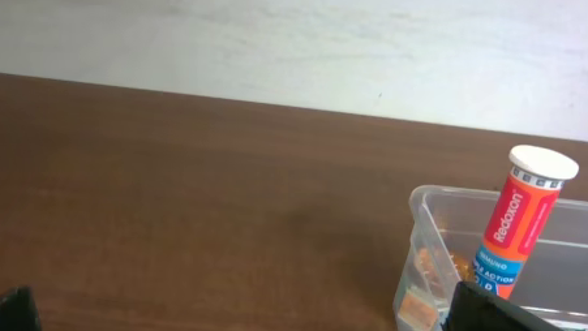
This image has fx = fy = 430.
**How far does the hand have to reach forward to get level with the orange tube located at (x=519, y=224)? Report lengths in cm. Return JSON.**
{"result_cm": 14.2}

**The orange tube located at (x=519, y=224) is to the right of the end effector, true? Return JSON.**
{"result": true}

